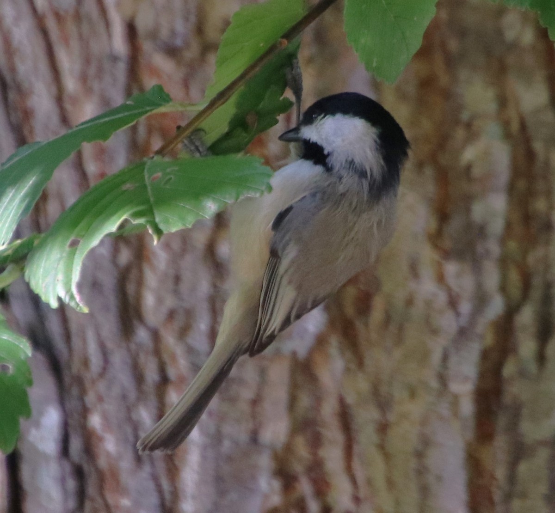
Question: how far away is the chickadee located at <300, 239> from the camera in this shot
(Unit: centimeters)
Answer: 27.5 centimeters

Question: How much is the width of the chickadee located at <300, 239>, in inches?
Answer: 1.6 inches

